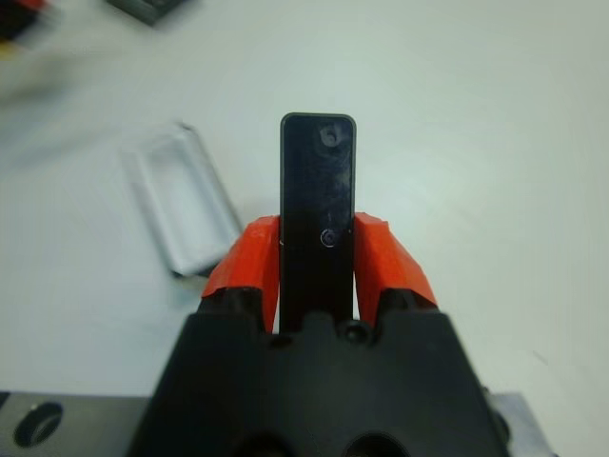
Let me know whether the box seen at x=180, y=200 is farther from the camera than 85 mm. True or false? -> true
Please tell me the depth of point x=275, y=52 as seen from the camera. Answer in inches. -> Around 9.5 in.
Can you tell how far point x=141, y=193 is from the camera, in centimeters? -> I'd say 20.7 cm.
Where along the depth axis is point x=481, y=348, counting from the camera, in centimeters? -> It's 15.8 cm away.
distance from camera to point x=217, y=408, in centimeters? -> Depth: 4.4 cm.
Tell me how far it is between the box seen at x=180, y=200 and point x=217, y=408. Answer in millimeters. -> 161 mm or so.
